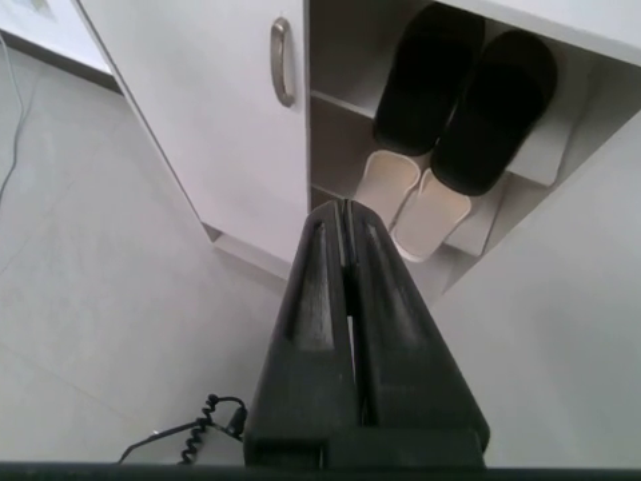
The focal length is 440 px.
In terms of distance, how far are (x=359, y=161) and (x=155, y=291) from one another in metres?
0.647

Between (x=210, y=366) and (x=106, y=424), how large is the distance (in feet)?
0.928

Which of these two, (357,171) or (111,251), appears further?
(111,251)

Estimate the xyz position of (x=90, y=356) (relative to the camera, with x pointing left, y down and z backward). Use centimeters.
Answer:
(58.1, 29.1, -108.4)

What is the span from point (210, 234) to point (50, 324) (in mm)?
480

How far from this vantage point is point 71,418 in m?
1.042

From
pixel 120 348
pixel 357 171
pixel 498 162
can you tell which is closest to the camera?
pixel 498 162

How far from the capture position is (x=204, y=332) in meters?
1.080

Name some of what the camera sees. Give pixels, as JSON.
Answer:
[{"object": "open door", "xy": [608, 307]}]

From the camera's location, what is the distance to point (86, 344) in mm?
1094

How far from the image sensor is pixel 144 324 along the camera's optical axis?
3.600ft

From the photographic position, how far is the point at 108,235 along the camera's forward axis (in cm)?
116.5

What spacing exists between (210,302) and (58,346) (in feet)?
1.347

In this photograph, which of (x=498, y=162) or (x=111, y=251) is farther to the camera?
(x=111, y=251)

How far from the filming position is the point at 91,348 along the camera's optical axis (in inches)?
42.95

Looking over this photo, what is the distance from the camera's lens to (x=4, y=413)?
1.050m

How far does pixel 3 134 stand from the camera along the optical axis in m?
1.306

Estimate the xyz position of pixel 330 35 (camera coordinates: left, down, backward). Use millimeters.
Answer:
(-14, -288, -611)
